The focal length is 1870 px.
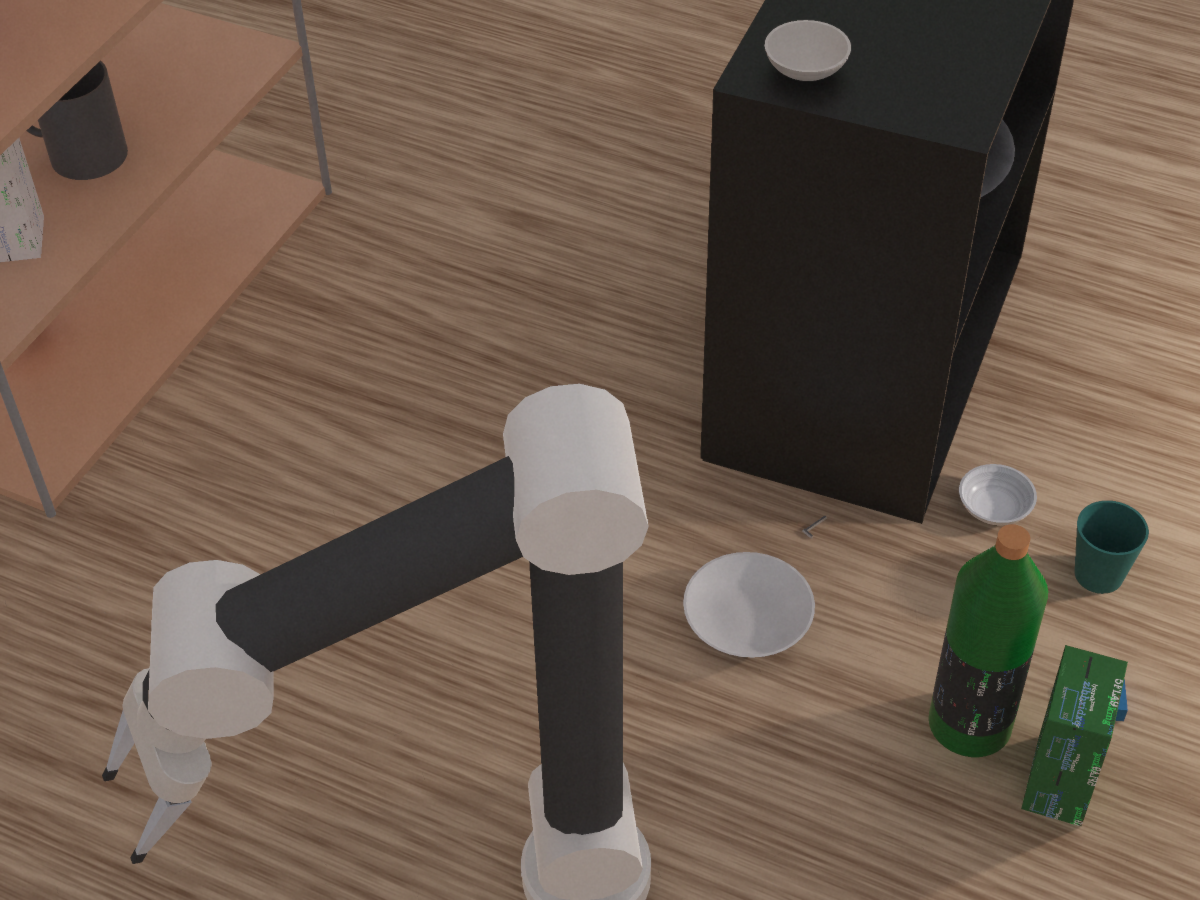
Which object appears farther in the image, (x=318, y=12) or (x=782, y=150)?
(x=318, y=12)

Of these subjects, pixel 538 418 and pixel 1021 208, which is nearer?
pixel 538 418

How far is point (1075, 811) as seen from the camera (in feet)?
6.138

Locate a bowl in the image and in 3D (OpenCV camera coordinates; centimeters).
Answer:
(807, 49), at (20.6, -39.7, 184.9)

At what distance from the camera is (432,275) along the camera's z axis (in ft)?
8.023

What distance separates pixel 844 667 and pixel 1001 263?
683 millimetres

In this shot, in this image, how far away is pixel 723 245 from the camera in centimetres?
195.8

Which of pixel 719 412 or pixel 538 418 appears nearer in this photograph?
pixel 538 418

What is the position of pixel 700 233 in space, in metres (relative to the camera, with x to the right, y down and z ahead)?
(0.134, -0.289, 2.491)

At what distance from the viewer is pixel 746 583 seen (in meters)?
2.093

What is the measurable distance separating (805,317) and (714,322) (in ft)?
0.362

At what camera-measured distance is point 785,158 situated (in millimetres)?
1842

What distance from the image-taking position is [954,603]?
181.2cm

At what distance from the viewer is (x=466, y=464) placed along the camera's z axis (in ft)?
7.301

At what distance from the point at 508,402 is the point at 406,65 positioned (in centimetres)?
70.3

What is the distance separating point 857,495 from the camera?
2.160 metres

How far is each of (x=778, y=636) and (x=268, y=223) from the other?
3.065ft

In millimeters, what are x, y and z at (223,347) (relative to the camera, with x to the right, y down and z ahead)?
(-477, -130, 2364)

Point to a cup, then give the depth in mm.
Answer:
(1107,544), 2098 mm
